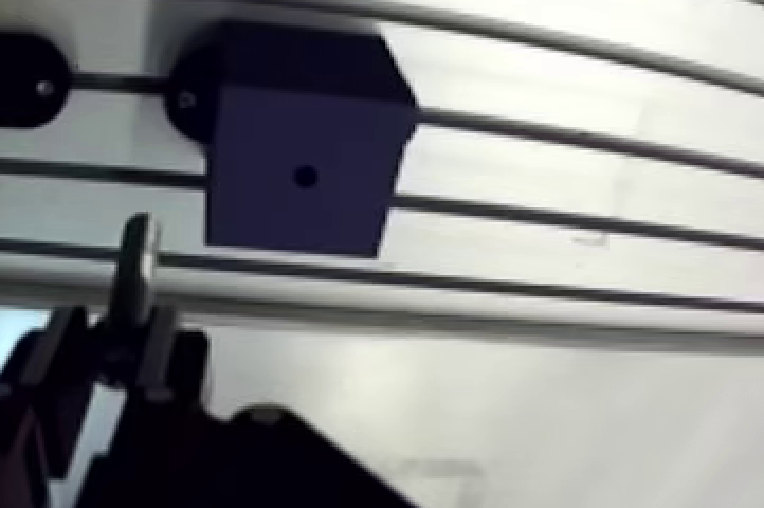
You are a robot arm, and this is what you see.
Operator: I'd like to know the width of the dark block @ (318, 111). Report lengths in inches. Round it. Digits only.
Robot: 3
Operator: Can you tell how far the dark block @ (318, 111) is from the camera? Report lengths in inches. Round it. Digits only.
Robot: 12
